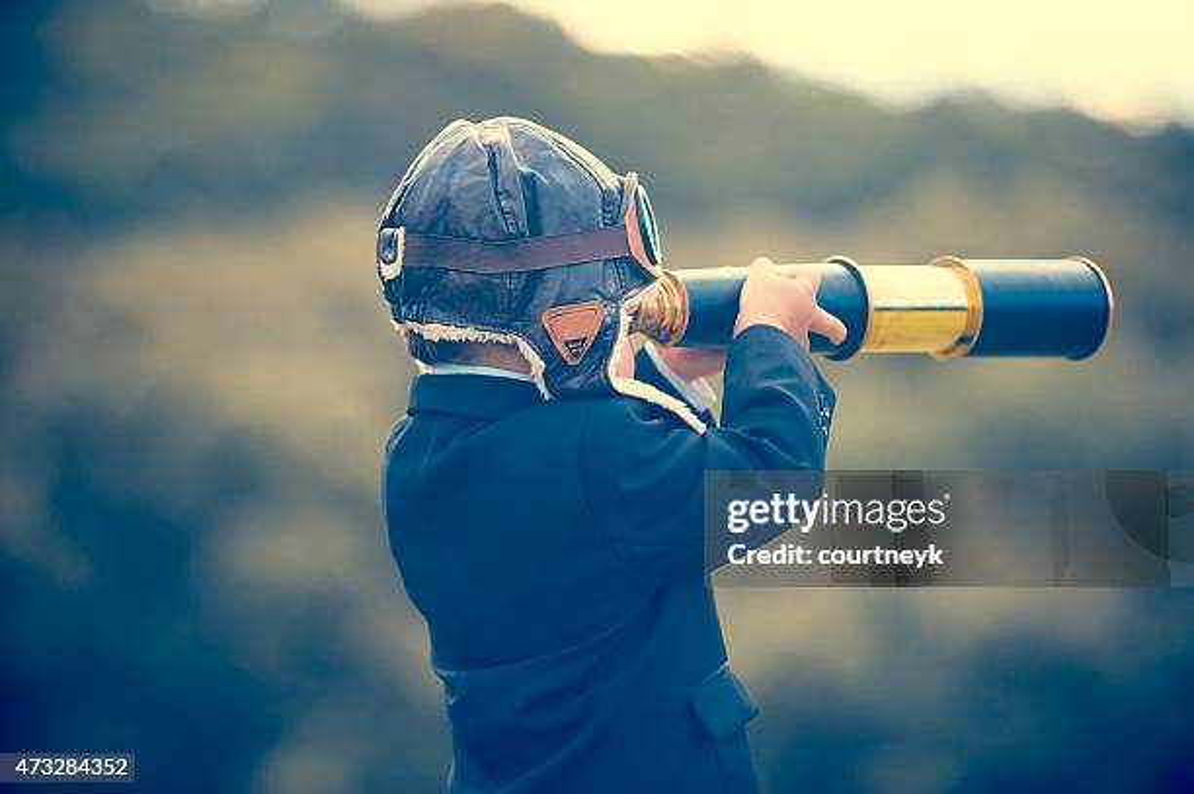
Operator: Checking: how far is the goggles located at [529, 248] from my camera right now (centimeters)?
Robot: 155.8
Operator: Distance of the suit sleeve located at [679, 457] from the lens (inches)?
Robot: 60.6
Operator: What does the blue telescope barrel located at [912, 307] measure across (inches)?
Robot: 2.7
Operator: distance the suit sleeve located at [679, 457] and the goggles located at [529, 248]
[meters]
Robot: 0.190
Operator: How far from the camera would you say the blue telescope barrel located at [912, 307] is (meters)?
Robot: 1.789
